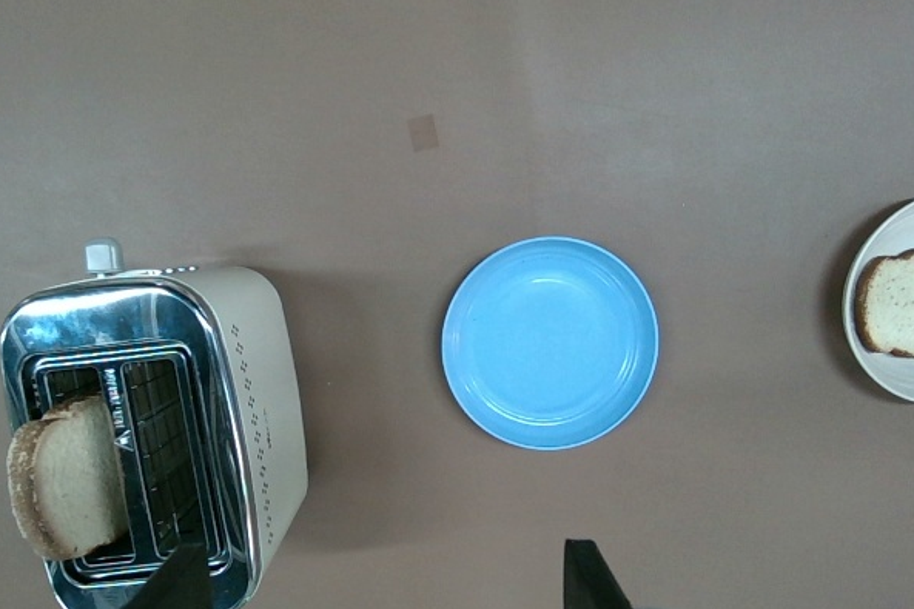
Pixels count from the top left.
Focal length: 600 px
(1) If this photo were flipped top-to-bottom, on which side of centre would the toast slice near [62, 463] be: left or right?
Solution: Left.
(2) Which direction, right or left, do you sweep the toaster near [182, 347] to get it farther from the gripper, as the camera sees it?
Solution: Left.
